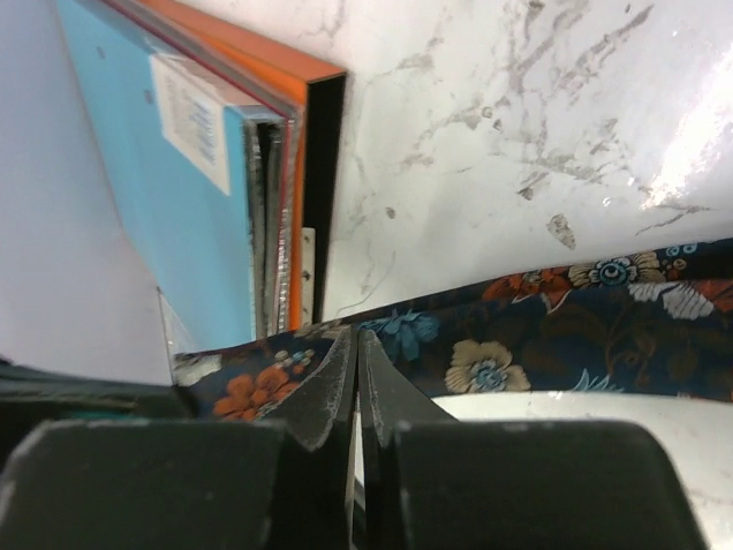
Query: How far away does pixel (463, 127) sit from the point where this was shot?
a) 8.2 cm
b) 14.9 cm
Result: b
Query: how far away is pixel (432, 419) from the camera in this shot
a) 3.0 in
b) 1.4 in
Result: a
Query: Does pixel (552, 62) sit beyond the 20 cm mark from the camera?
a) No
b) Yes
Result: a
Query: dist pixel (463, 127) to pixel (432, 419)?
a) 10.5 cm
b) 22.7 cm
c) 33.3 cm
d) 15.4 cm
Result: a
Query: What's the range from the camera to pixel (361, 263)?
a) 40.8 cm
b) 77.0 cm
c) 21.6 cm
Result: c
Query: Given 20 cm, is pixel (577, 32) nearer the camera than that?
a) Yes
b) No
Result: a
